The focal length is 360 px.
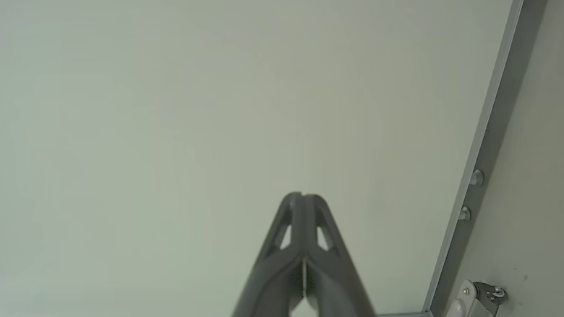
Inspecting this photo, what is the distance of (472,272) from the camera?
808 mm

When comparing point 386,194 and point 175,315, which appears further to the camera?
point 175,315

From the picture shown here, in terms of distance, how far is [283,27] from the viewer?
0.583 meters

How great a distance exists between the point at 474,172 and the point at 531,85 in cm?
22.2

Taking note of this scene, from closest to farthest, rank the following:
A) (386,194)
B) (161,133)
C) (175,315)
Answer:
1. (161,133)
2. (386,194)
3. (175,315)

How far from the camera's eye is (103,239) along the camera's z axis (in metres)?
0.729

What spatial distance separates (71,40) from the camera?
564mm

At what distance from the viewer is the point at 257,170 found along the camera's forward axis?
0.690 metres

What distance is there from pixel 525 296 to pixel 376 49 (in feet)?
1.769

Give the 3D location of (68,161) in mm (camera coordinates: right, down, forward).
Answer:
(-388, 6, 650)

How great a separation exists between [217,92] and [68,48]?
239 mm

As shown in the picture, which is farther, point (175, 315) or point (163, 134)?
point (175, 315)

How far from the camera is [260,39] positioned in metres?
0.589

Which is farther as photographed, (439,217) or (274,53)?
(439,217)

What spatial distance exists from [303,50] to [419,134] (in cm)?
27.7

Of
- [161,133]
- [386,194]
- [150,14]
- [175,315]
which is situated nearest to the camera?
[150,14]

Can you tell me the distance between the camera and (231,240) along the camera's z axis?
75.7cm

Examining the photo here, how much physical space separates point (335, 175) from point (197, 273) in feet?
1.250

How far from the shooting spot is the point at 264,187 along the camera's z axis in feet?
2.323

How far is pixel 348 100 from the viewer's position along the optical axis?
2.103ft

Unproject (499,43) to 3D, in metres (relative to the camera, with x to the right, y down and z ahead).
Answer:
(0.377, -0.200, 0.606)

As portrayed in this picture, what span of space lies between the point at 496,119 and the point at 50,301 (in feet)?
3.483

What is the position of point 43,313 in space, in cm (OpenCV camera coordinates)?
(-55.4, 35.9, 80.6)
